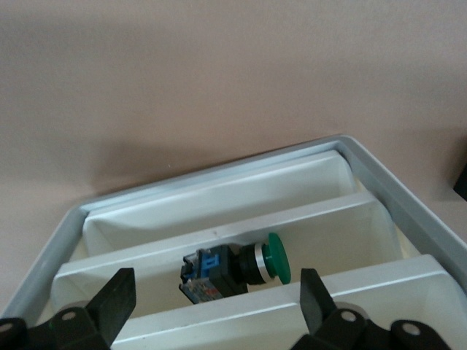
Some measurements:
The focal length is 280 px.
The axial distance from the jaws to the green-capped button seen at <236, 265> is 3.7 cm.
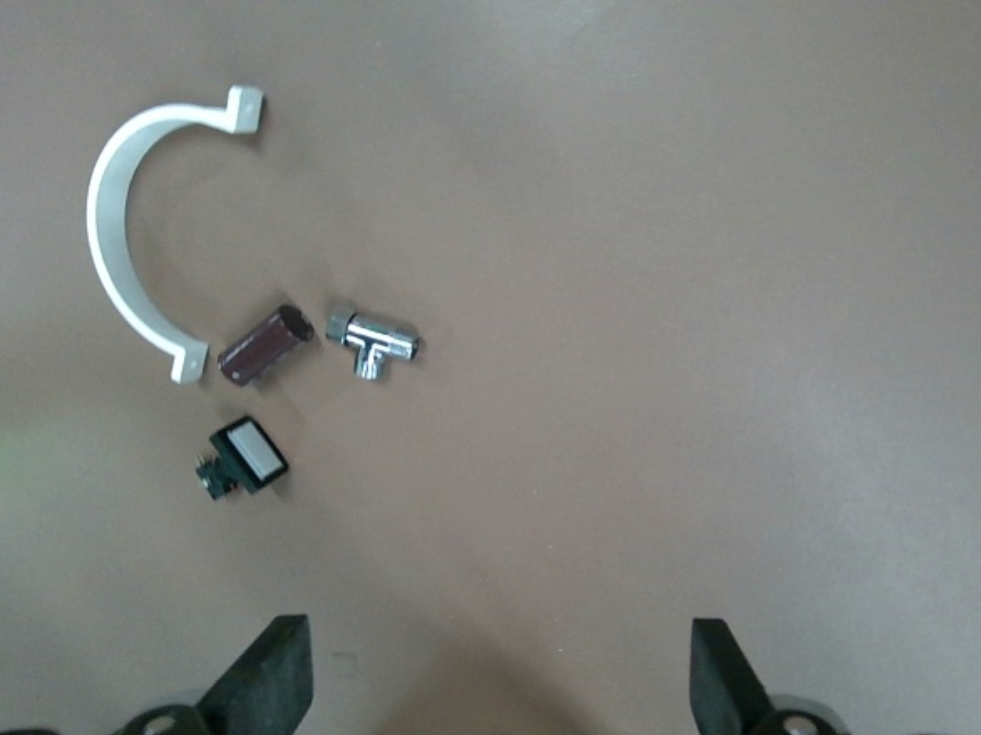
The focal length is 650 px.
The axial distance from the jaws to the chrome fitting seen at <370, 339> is 26.4 cm.
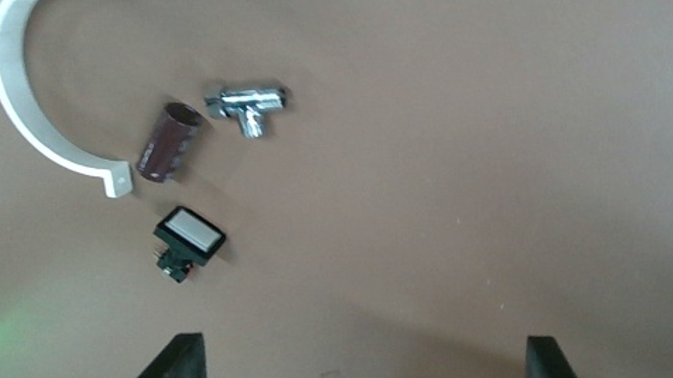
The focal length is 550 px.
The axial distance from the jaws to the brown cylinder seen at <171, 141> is 26.5 cm.
